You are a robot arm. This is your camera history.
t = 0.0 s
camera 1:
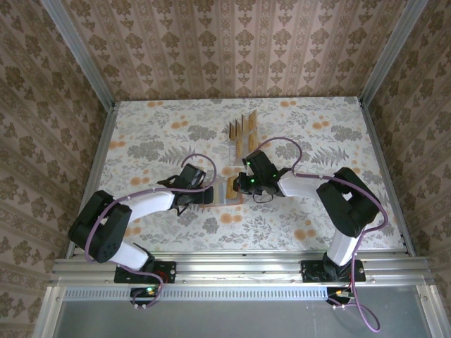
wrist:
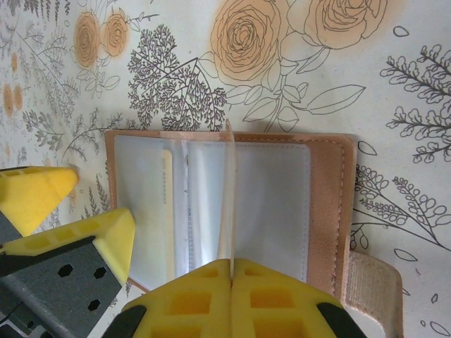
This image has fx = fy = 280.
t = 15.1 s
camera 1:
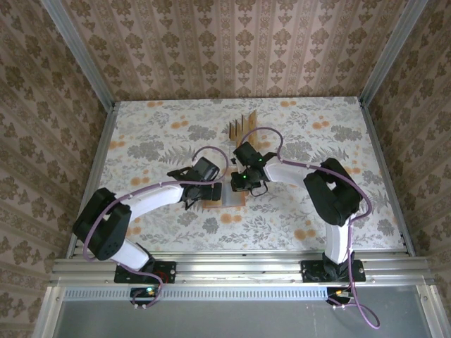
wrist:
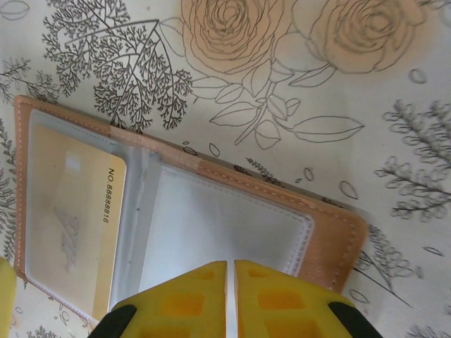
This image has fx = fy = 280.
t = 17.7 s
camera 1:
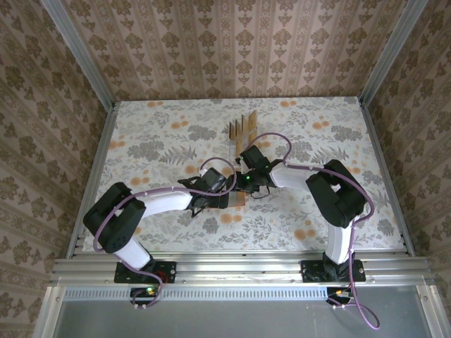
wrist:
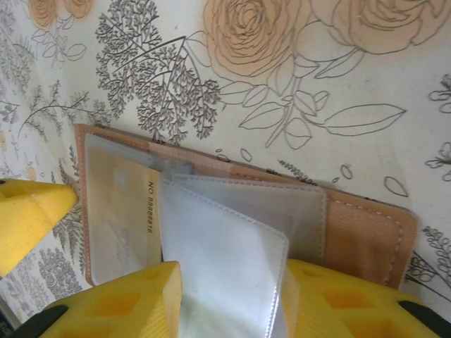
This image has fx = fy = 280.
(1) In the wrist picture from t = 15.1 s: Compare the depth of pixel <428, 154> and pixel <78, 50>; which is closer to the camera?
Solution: Pixel <428, 154> is nearer.
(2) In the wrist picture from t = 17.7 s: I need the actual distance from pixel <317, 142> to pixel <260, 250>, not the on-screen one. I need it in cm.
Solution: ~4 centimeters
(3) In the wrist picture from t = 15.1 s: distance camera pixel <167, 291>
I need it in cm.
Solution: About 7 centimeters.
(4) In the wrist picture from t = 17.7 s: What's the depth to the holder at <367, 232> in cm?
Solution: Estimated at 8 centimeters.
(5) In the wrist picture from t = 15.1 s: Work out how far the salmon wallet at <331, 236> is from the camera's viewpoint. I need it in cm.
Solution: Its depth is about 9 centimeters.
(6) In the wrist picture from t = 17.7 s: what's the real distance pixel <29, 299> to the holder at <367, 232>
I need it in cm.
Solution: approx 33 centimeters
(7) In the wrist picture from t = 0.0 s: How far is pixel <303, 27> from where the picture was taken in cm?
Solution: Its depth is about 10 centimeters.
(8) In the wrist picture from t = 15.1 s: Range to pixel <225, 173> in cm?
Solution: It's about 10 centimeters away.
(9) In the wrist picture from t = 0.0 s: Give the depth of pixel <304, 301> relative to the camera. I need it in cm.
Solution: 6 centimeters.
